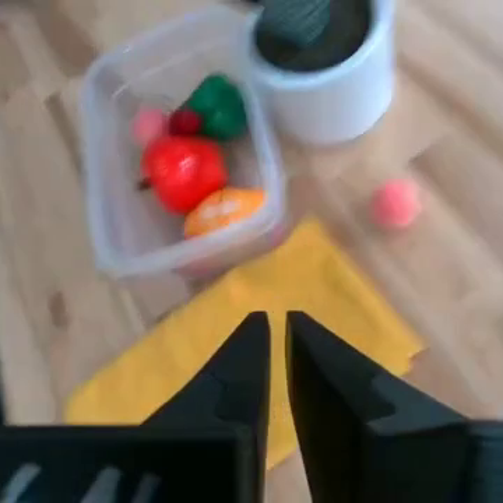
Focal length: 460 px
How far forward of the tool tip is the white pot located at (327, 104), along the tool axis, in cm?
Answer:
21.0 cm
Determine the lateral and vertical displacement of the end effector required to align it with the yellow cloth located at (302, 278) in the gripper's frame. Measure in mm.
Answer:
right 31 mm, down 66 mm
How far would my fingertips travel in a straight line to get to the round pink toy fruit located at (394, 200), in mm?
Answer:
204 mm
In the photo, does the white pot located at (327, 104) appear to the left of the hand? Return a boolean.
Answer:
false
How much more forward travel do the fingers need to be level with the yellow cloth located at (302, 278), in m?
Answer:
0.180 m
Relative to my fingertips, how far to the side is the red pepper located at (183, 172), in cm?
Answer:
left 4.9 cm
